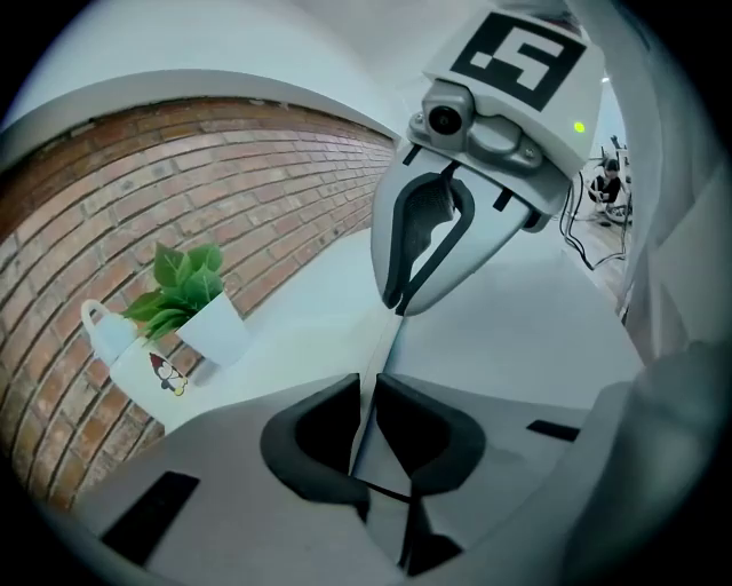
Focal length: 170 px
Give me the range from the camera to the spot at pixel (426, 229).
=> 14.3 centimeters
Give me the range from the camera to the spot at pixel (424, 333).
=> 15.5 centimeters
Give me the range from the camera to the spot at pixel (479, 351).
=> 11.6 centimeters
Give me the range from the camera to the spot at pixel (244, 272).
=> 41.4 centimeters
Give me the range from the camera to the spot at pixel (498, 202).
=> 7.8 centimeters
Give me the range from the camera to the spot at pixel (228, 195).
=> 37.6 centimeters
